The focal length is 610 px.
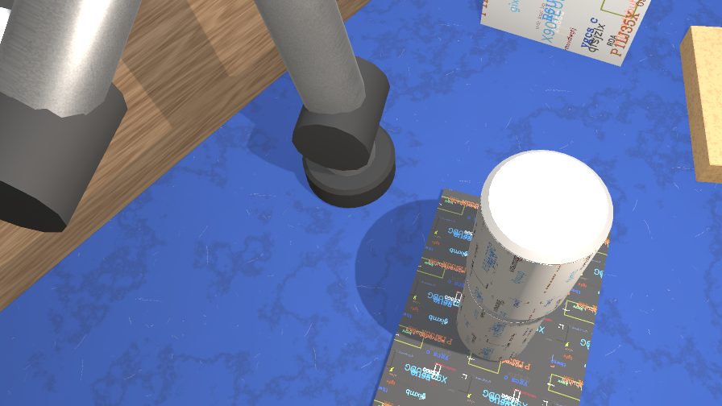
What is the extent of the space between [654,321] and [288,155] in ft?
1.29

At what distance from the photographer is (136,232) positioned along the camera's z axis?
2.081 feet

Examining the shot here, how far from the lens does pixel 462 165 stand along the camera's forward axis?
25.42 inches

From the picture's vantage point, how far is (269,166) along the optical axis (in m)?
0.66

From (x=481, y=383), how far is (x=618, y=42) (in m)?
0.40

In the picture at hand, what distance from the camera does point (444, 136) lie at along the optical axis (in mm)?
664

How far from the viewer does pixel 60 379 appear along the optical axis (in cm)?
56.8

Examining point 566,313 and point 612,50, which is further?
point 612,50

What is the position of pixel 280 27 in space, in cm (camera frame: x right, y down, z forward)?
(-5.7, -12.5, 43.8)

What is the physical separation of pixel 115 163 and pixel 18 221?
76.0 centimetres

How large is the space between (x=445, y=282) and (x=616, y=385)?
0.17 m

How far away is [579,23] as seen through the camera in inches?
26.27

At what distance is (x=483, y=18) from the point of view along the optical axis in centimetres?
72.5

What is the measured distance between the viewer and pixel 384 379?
53.6cm

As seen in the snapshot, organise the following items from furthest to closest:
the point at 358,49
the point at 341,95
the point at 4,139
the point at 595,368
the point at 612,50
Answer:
the point at 358,49, the point at 612,50, the point at 595,368, the point at 341,95, the point at 4,139

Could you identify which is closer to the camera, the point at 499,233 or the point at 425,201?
the point at 499,233

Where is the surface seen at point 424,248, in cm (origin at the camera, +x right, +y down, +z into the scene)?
(6.2, 4.5, 60.4)
